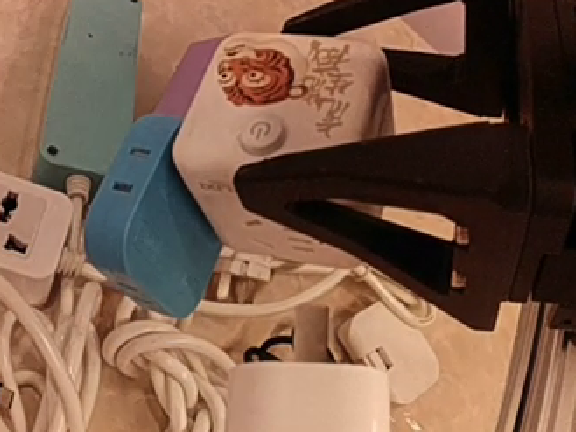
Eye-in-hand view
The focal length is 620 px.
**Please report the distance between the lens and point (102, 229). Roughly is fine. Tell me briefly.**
18 cm or so.

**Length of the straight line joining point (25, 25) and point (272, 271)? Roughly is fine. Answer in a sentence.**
It comes to 23 cm.

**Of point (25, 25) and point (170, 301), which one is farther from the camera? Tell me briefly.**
Farther: point (25, 25)

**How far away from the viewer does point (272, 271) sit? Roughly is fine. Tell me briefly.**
Close to 35 cm.

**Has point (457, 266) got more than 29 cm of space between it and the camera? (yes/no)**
no

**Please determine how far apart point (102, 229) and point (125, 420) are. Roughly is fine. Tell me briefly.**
Around 14 cm.

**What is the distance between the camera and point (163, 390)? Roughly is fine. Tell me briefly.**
Somewhere near 27 cm.

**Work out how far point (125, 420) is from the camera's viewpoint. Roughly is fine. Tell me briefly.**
Somewhere near 28 cm.

